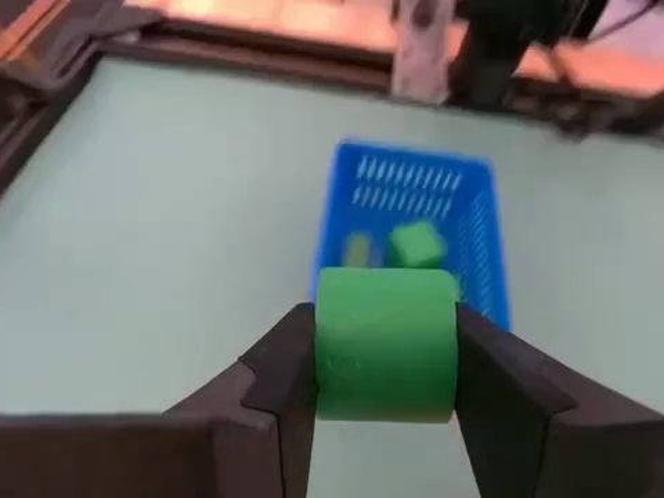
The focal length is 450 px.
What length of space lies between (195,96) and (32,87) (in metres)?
0.123

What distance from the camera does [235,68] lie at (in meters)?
0.419

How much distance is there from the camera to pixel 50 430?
0.116ft

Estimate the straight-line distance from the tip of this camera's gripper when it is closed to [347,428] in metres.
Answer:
0.166

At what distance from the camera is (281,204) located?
338 millimetres

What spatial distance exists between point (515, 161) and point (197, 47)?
0.313 m

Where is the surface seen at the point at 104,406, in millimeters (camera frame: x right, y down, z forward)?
(-127, 88, 250)

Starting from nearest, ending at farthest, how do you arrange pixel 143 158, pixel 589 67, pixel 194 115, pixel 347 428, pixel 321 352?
pixel 321 352, pixel 347 428, pixel 143 158, pixel 194 115, pixel 589 67

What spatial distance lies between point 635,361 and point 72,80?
19.05 inches

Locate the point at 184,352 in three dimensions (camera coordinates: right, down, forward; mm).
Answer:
(-89, 62, 271)

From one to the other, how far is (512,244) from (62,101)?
38.2cm

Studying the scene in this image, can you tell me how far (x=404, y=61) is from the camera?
1.401 feet

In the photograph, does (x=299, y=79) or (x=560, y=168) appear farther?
(x=299, y=79)

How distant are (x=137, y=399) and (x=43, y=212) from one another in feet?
0.522

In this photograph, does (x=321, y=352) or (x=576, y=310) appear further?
(x=576, y=310)

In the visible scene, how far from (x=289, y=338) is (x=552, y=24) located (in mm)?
362

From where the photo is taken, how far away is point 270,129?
15.00 inches

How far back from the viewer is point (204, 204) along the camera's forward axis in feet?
1.092

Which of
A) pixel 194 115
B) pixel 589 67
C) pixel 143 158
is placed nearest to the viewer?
pixel 143 158

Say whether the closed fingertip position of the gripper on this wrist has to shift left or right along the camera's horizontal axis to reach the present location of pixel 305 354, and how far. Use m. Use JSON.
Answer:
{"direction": "left", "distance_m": 0.017}

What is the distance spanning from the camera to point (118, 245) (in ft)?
1.010

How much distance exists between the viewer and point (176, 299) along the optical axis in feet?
0.950

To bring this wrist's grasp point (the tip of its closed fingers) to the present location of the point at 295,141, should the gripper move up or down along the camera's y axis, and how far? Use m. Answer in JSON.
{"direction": "up", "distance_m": 0.109}

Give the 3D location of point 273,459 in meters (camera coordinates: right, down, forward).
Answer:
(-0.008, 0.030, 0.062)

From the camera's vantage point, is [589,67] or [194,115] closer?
[194,115]

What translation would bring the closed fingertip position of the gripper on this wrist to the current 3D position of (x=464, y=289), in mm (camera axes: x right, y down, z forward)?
(76, 7, 190)

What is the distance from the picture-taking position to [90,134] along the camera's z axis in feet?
1.191
